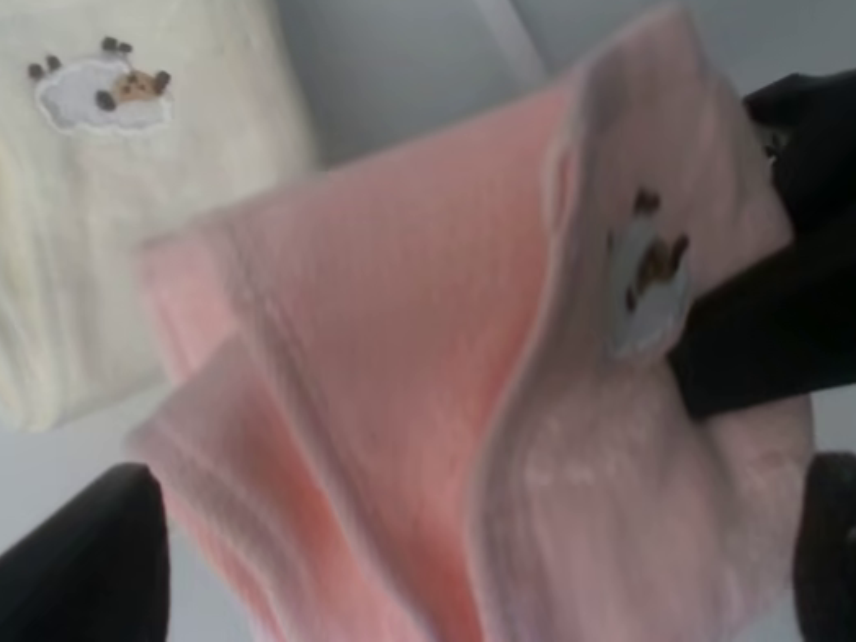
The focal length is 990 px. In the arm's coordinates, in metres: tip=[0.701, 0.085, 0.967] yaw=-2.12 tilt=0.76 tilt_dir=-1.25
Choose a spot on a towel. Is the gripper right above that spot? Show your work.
Towel: at (151, 95)
Going straight down, the gripper lands at: (69, 444)
Error right in the picture ≈ 0.002 m
Error up in the picture ≈ 0.096 m
Picture right, in the arm's axes = (cos(yaw), sin(yaw)) = (cos(-2.12), sin(-2.12)) = (-0.522, -0.853)
Picture up, in the arm's axes = (-sin(yaw), cos(yaw)) = (0.853, -0.522)
Move = error right × picture right + error up × picture up = 0.002 × (-0.522, -0.853) + 0.096 × (0.853, -0.522) = (0.081, -0.052) m
New position = tip + move = (0.701, 0.085) + (0.081, -0.052) = (0.782, 0.033) m
Length of the move = √(0.081² + (-0.052)²) = 0.096 m
Lined up (within 0.02 m)? 0.096 ≥ 0.02, so no
